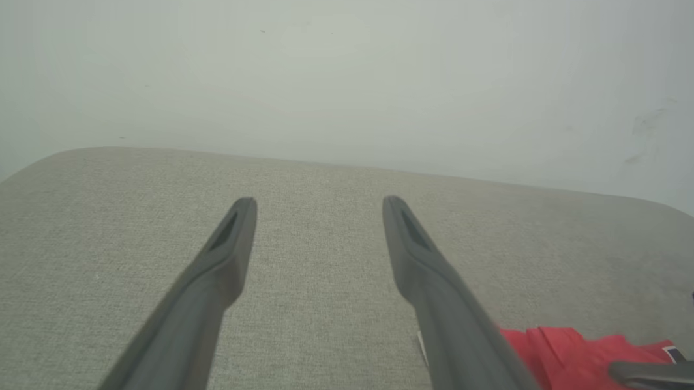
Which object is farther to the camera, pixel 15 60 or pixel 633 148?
pixel 633 148

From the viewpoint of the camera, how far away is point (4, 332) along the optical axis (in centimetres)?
20.4

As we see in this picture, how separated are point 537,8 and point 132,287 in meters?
0.713

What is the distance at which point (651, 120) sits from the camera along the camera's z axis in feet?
2.261

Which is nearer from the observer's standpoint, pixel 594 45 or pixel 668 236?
pixel 668 236

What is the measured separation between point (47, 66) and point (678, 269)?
1.014 m

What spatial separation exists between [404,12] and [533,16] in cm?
23.2

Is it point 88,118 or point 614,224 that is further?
point 88,118

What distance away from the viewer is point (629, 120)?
685 millimetres

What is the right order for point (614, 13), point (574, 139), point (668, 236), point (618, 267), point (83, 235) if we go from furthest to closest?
point (574, 139) > point (614, 13) > point (668, 236) > point (618, 267) > point (83, 235)

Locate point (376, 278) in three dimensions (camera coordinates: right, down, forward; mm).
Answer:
(26, 76, 298)

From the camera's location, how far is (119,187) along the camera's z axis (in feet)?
1.177

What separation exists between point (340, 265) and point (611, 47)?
678 mm

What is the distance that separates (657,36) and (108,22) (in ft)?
3.273

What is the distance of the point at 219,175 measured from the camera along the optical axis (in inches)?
16.46

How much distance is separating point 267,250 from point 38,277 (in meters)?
0.186

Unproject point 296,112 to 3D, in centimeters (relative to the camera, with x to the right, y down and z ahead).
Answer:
(-10.0, -16.2, 62.1)

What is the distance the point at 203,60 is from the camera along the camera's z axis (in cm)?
55.6

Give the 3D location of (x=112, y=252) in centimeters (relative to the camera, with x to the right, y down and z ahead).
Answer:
(-20.8, 5.2, 27.4)

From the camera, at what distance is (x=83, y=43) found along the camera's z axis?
1.710 feet

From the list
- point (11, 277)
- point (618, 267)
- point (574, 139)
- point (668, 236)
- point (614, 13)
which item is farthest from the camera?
point (574, 139)

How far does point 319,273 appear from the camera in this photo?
292 millimetres

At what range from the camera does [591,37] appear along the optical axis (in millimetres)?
588
